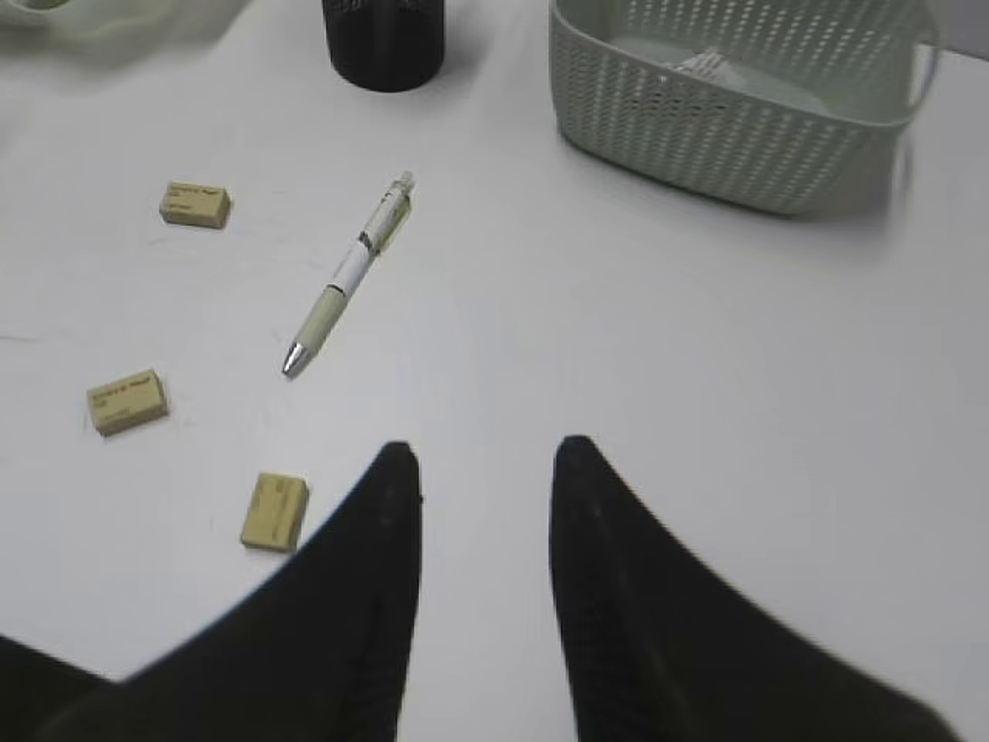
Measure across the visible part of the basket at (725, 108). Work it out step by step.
Actual span: about 18.6 cm
Edges: (555, 110), (920, 110)
Apparent span = 920 - 555 = 365 px
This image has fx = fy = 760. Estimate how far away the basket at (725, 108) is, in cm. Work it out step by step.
Depth = focal length * actual span / apparent span = 760 * 18.6 / 365 = 38.7 cm
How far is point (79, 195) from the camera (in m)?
0.41
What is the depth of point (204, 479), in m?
0.34
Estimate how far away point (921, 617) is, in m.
0.34
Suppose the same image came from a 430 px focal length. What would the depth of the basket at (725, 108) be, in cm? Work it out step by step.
Depth = focal length * actual span / apparent span = 430 * 18.6 / 365 = 21.9 cm
